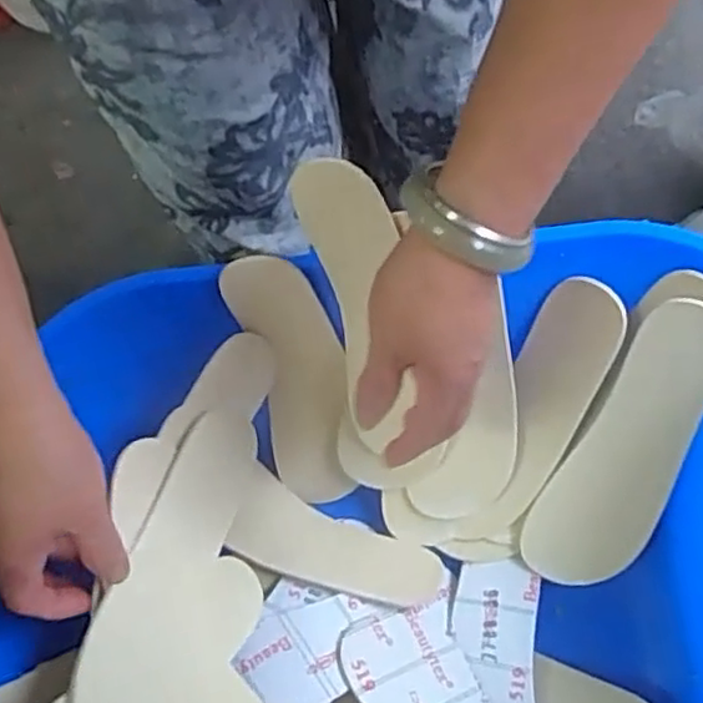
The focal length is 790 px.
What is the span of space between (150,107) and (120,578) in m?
0.342

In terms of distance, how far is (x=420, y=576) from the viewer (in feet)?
1.876

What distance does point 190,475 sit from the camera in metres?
0.511

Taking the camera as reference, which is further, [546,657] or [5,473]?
[546,657]

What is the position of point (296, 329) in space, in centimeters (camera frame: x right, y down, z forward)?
(-3.7, -1.4, 54.2)

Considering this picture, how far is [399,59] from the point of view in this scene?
0.633 m

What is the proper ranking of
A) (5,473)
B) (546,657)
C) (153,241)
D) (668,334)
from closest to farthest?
1. (5,473)
2. (668,334)
3. (546,657)
4. (153,241)

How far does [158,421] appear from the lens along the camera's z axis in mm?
501

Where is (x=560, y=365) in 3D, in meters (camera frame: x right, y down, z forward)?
(0.141, 0.010, 0.530)

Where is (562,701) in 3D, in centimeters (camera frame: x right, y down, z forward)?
(14.5, 24.1, 52.2)

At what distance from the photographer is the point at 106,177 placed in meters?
1.314

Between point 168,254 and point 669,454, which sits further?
point 168,254

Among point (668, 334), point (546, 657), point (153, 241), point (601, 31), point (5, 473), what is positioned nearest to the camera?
point (601, 31)

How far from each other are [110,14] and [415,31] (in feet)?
0.703

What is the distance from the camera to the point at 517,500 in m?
0.561

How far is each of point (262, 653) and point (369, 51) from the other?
46.7cm

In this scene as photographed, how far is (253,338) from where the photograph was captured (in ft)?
1.796

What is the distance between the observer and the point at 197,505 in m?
0.513

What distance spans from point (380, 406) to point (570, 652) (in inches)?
10.16

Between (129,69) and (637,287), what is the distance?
373 millimetres

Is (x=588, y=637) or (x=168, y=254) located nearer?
(x=588, y=637)

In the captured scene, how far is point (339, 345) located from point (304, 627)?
19.5 cm

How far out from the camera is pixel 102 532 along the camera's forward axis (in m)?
0.418
